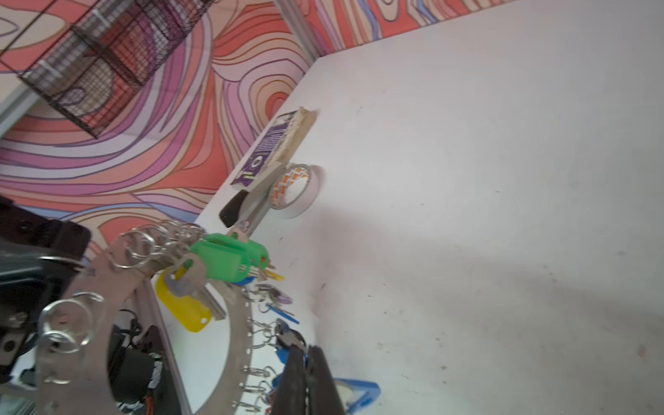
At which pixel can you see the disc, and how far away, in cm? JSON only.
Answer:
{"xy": [65, 382], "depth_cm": 10.8}

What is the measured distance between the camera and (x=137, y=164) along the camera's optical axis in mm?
576

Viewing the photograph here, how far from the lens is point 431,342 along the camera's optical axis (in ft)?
0.805

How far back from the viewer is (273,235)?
1.453ft

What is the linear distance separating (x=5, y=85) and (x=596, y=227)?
823 millimetres

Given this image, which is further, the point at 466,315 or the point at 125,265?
the point at 466,315

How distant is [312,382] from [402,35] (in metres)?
0.656

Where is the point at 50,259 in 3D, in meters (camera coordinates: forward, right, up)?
(0.119, -0.137, -0.024)

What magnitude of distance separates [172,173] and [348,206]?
48.1 centimetres

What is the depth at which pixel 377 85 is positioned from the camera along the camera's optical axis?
52.8cm

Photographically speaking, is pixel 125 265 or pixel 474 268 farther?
pixel 474 268

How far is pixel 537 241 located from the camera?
25.0 centimetres

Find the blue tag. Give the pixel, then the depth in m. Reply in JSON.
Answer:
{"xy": [358, 393], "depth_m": 0.250}

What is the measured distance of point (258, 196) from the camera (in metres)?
0.474

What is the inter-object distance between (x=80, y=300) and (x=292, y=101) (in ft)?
2.179

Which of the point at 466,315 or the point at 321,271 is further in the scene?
the point at 321,271

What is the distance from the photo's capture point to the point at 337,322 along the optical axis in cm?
30.0

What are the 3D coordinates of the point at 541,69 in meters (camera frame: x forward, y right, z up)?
(0.351, 0.241, 0.151)

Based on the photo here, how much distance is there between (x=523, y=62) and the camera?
1.215 feet
